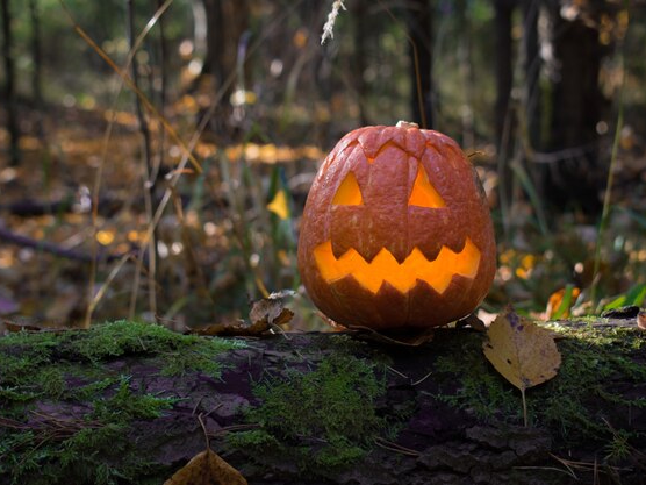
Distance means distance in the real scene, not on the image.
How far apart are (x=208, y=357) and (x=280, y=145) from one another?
7.88ft

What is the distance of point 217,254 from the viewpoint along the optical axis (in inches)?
185

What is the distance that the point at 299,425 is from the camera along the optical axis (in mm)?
1380

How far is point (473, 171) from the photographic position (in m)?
1.69

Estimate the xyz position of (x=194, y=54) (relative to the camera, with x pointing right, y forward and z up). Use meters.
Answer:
(-1.61, 8.40, 2.36)

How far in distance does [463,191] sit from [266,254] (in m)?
1.92

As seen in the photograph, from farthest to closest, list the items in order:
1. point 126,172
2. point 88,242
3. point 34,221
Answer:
point 126,172 → point 34,221 → point 88,242

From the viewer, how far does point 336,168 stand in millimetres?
1675

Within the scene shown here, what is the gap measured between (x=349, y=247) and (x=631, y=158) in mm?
8225

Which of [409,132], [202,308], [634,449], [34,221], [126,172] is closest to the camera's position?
[634,449]

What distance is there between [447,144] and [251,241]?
1.95m

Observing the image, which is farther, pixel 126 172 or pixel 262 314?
pixel 126 172

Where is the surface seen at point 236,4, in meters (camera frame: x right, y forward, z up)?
(-0.98, 7.55, 2.69)

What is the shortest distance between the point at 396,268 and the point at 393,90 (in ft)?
29.2

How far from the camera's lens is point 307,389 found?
1.45 m

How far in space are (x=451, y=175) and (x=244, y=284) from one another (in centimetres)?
250

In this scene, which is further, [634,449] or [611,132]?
[611,132]

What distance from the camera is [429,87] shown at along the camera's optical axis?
444 cm

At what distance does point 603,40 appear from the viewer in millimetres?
3649

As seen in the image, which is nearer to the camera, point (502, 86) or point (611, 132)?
point (611, 132)

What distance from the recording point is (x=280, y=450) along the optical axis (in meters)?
1.34

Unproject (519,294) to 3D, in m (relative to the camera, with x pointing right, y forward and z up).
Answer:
(0.93, 3.15, -0.25)

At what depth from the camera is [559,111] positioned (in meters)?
5.38
